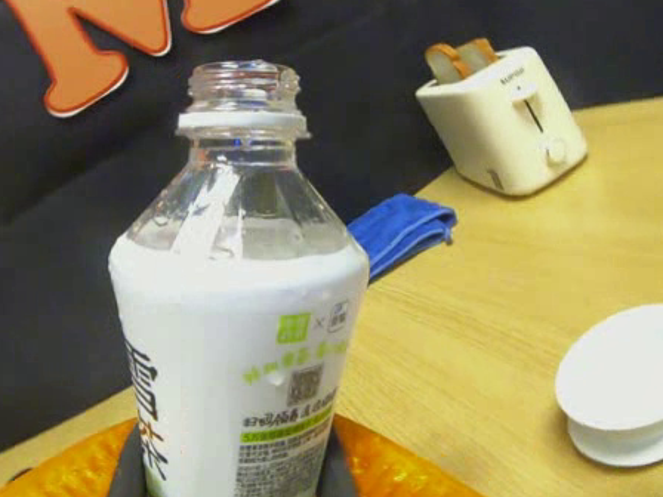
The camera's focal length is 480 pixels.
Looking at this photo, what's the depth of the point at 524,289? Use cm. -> It's about 41.2 centimetres away.
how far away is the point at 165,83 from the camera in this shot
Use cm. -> Depth: 58.7 centimetres.
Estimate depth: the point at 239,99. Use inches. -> It's roughly 4.1 inches from the lens.
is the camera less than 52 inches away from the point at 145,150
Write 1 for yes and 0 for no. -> 1
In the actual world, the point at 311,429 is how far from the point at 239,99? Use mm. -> 95 millimetres or so.
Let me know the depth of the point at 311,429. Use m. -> About 0.114 metres from the camera.
